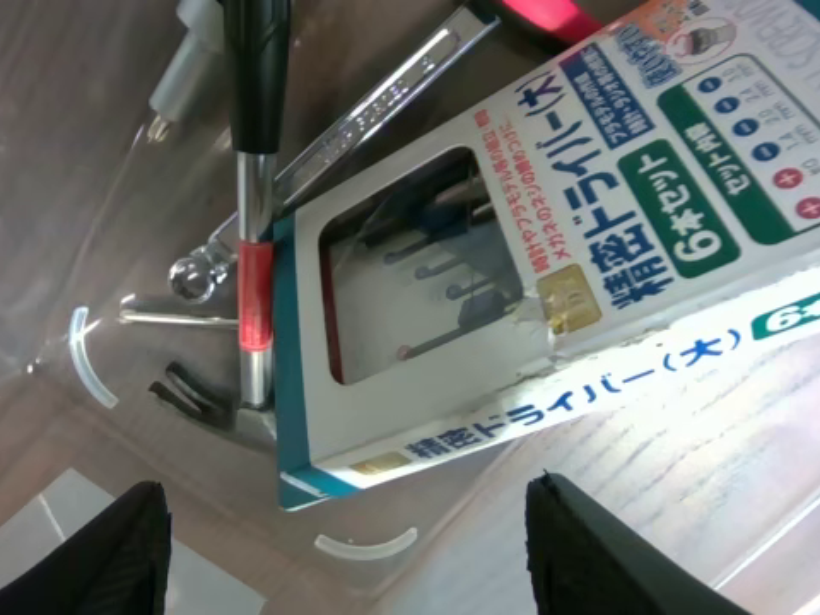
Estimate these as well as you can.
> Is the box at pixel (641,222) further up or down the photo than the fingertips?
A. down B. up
B
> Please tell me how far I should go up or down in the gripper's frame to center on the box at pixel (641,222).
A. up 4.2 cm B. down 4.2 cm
A
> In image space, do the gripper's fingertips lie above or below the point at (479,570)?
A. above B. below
A
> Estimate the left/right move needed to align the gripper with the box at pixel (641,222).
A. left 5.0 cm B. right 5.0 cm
B
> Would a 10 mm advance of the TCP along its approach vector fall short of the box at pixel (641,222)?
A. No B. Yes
B
